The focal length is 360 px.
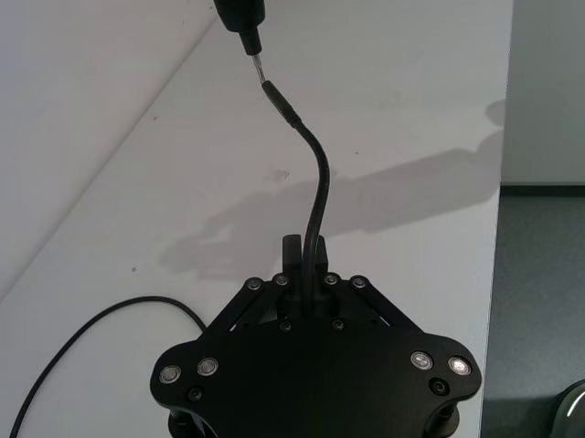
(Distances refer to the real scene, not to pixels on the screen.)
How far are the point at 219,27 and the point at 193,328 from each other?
0.600 meters

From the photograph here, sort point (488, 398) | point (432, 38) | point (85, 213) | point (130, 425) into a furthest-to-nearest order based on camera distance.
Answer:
point (488, 398) > point (85, 213) > point (432, 38) > point (130, 425)

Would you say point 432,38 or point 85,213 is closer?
point 432,38

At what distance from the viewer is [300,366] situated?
10.0cm

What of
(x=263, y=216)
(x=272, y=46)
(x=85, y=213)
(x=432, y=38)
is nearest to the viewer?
(x=263, y=216)

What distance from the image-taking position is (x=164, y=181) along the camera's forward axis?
452mm

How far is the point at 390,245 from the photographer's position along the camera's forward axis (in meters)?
0.292

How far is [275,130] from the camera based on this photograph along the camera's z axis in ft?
1.422

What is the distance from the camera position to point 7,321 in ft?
1.312

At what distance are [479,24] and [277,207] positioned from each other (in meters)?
0.327

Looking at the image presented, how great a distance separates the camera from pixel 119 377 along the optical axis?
308 mm

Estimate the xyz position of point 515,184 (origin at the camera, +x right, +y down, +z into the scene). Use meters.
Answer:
(0.725, -0.125, 1.168)

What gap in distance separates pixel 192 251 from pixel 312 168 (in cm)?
14.9

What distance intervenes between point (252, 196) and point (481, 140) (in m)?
0.224

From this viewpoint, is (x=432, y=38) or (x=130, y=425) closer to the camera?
(x=130, y=425)

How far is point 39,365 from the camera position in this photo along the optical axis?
1.135 ft

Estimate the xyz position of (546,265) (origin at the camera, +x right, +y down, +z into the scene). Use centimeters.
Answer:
(71.4, 11.9, 100.8)

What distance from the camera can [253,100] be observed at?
19.31 inches

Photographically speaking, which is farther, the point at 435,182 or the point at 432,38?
the point at 432,38

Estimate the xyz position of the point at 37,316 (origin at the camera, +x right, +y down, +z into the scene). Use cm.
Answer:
(-27.9, 10.2, 38.8)

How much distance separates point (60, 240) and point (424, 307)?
0.440 m

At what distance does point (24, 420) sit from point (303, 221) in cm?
30.3

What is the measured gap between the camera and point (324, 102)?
0.433 meters
